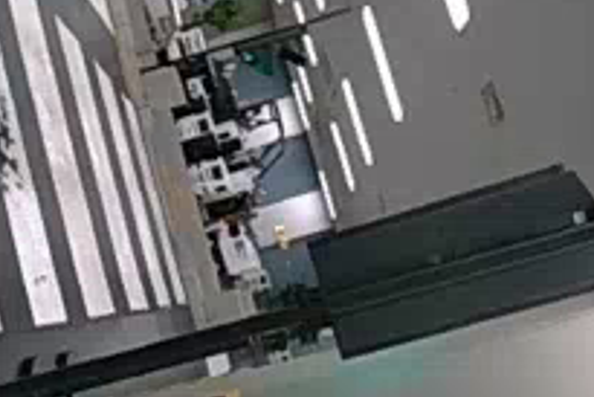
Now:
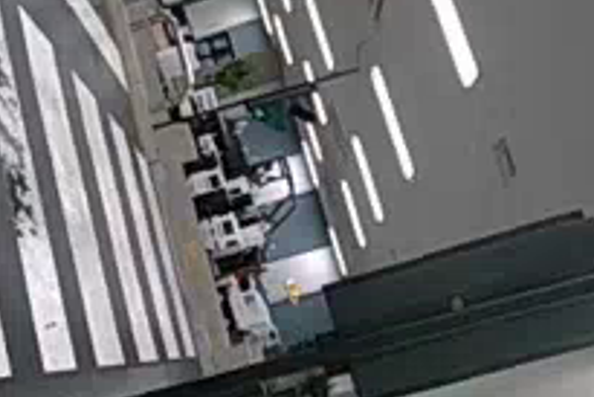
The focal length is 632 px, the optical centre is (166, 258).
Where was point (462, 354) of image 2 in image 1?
[441, 308]
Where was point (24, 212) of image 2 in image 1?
[9, 166]
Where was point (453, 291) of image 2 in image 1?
[435, 246]
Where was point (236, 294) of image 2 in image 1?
[225, 240]
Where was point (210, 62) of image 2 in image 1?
[198, 0]
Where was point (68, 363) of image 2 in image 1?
[58, 316]
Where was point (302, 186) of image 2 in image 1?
[292, 130]
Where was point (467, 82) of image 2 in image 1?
[458, 26]
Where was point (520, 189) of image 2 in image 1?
[508, 132]
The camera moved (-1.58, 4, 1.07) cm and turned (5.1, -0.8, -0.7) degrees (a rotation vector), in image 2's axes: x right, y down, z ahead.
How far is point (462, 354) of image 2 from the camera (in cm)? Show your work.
In image 1: (441, 308)
Lens distortion: small
Without the rotation = (441, 308) rotated by (-5.1, 0.8, 0.7) degrees = (454, 369)
Disparity in y = 369 - 354 = 15 px
Pixels from centre = 369 - 258 = 111 px
Depth = (focal length * move down - pixels from centre * move ahead) / disparity = (632 * 4 - 111 * 1.07) / 15 = (2528 - 118.77) / 15 = 2409.23 / 15 = 160.6 cm
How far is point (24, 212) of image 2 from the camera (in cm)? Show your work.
In image 1: (9, 166)
Lens distortion: small
Without the rotation = (9, 166) rotated by (-5.1, 0.8, 0.7) degrees = (20, 221)
Disparity in y = 221 - 212 = 9 px, too small to triangulate
Depth ~ 298.3 cm
